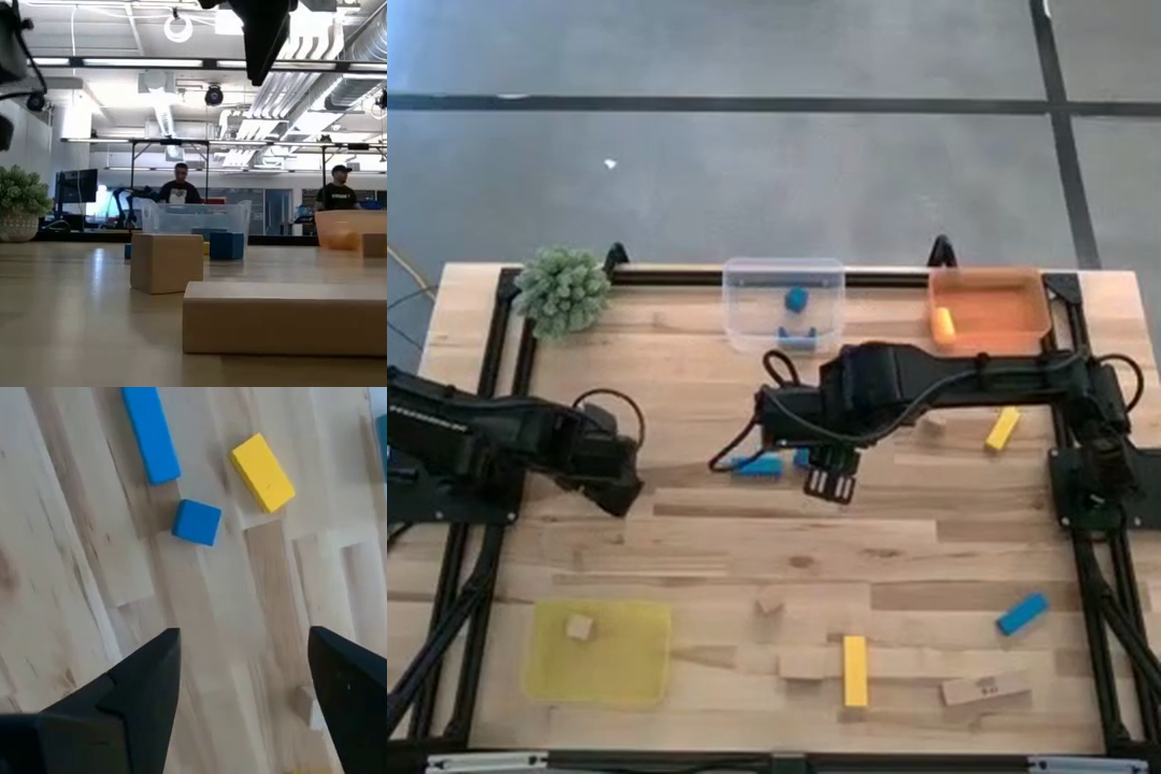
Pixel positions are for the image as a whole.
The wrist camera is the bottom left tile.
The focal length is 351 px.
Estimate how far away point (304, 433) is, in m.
0.31
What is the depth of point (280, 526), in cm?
31.8
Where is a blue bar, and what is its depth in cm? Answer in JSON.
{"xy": [152, 436], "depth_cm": 26.5}
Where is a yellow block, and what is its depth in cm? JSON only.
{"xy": [262, 474], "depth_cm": 29.0}
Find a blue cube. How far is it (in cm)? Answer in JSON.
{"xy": [196, 522], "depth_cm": 27.2}
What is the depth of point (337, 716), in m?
0.09
